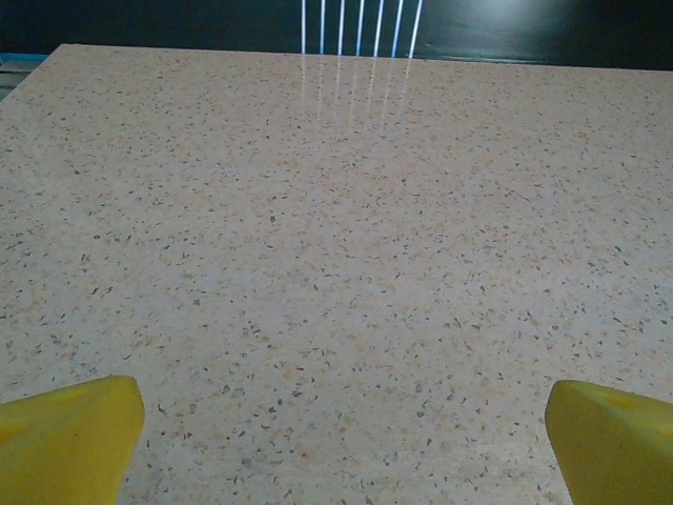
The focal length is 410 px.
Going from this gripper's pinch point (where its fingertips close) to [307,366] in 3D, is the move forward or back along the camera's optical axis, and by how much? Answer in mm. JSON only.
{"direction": "forward", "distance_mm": 91}

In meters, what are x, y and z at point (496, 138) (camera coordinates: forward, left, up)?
(0.325, -0.128, 0.091)

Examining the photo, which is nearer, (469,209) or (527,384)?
(527,384)

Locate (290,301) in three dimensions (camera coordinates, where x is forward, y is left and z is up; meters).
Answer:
(0.208, 0.023, -0.025)

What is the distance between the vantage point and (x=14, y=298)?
0.654 ft

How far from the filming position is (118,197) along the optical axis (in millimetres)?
254

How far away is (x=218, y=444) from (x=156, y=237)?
0.12 meters

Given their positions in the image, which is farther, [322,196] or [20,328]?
[322,196]

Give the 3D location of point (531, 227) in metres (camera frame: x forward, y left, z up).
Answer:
(0.256, -0.123, 0.015)

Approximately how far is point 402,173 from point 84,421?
9.69 inches

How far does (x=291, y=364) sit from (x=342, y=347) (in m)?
0.03

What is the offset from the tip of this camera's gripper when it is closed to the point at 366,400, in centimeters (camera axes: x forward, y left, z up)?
(8.2, -1.2, -2.9)

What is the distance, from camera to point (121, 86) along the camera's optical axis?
1.144 ft

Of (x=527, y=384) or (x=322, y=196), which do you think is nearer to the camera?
(x=527, y=384)

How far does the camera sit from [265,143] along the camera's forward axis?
0.30m

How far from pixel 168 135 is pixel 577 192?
297mm

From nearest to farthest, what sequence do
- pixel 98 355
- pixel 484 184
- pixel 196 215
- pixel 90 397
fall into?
1. pixel 90 397
2. pixel 98 355
3. pixel 196 215
4. pixel 484 184

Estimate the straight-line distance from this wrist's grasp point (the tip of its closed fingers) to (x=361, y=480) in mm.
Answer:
81

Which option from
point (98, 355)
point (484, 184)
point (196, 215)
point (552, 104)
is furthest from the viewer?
point (552, 104)

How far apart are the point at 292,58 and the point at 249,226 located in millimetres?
242

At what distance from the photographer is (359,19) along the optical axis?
39.5 cm

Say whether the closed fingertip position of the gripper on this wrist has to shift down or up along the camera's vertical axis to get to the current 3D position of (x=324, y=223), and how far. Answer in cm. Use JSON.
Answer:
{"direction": "up", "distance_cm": 5.1}

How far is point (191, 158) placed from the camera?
0.934 feet

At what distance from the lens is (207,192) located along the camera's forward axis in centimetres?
26.1

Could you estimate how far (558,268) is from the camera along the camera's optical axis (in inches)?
9.21

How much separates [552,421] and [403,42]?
1.336 feet

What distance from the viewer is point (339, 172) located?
0.28m
